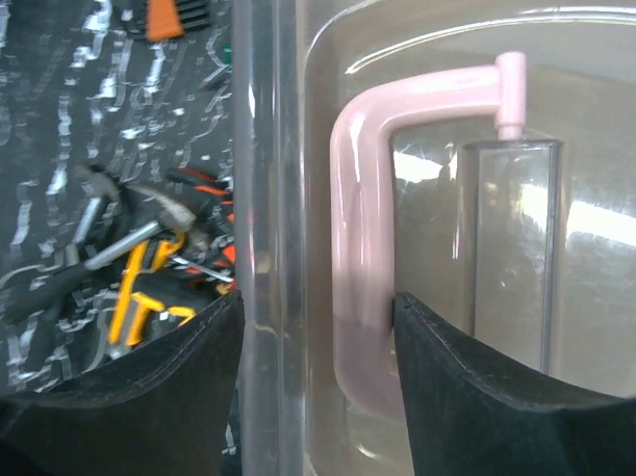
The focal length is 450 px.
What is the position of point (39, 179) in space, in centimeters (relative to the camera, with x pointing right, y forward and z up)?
(-28.3, 45.8, 6.0)

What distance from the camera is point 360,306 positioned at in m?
0.138

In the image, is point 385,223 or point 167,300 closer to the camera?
point 385,223

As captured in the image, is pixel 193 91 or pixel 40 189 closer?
pixel 193 91

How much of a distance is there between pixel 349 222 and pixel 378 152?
0.022 meters

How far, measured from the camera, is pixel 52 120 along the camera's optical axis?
44.6cm

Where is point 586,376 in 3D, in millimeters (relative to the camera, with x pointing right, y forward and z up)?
(89, 147, -46)

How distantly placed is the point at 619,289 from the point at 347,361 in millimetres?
88

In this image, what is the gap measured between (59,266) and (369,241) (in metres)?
0.396

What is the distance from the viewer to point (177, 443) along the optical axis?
0.265 feet

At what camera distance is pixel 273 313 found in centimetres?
15.0

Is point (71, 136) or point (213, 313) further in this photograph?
point (71, 136)

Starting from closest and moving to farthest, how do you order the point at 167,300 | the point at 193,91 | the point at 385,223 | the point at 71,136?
1. the point at 385,223
2. the point at 167,300
3. the point at 193,91
4. the point at 71,136

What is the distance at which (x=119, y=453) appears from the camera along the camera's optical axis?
2.30 inches

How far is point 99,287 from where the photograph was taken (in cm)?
44.4

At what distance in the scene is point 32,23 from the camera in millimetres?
442

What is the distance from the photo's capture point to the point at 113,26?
1.364 ft

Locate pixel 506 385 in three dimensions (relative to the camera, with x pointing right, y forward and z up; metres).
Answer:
(0.031, 0.073, -0.024)

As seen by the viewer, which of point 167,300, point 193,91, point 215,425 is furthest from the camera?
point 193,91

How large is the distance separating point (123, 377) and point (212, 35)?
1.224ft

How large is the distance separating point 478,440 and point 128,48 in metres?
0.448

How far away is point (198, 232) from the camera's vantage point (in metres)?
0.388
